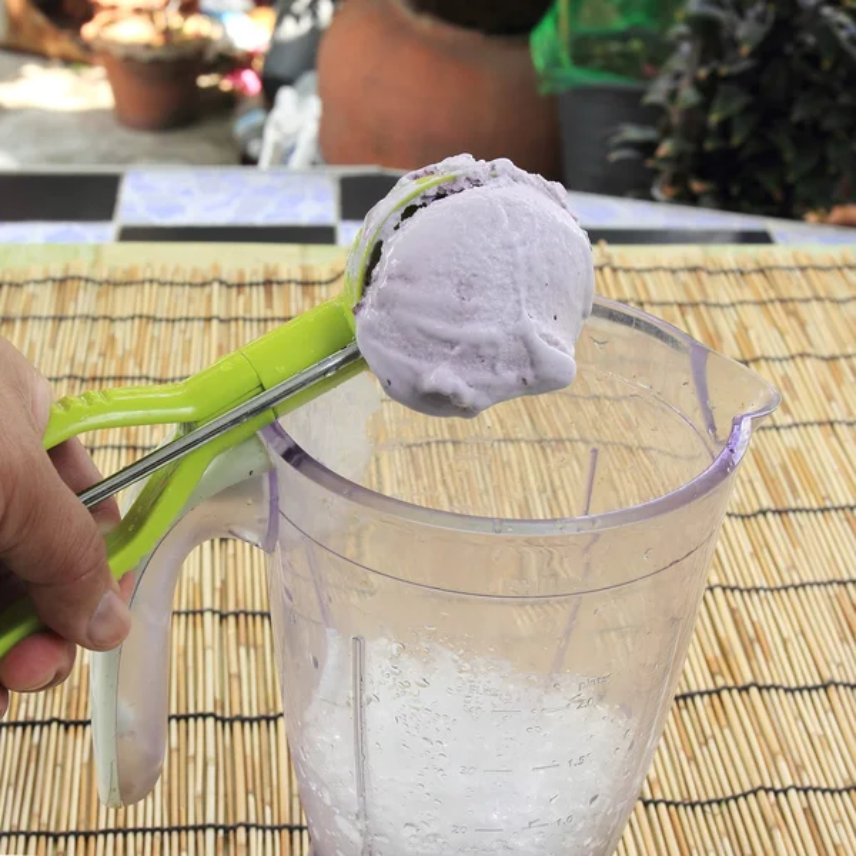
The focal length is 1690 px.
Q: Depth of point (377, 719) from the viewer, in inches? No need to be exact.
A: 17 inches
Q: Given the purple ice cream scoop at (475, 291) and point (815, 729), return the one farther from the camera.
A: Point (815, 729)
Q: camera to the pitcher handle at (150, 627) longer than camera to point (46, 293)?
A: Nope
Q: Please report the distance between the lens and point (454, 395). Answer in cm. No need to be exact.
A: 41 centimetres
